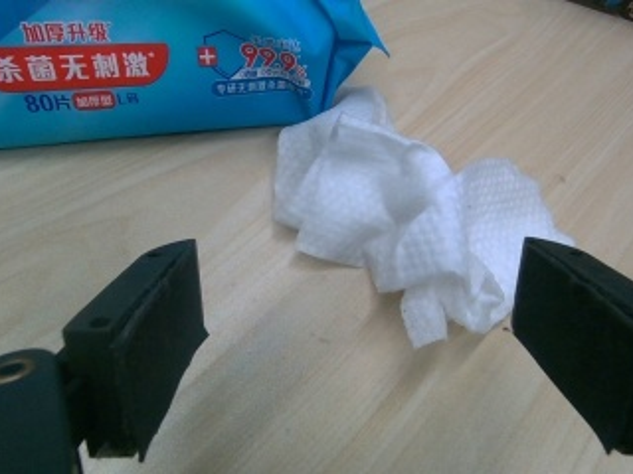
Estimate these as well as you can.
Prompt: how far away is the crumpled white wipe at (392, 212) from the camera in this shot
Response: 15.8cm.

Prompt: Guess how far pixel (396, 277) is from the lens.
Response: 13.5cm.

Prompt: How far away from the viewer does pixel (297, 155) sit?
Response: 17.4cm.

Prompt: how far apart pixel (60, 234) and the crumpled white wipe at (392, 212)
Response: 11.8cm.

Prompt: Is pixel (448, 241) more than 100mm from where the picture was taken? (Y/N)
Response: Y.

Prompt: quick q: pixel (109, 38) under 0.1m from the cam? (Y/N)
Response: N.

